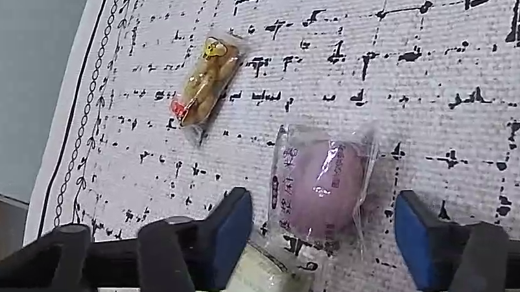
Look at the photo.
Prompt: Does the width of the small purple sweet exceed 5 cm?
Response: No.

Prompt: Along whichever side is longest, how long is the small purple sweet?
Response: I'd put the small purple sweet at 3.3 cm.

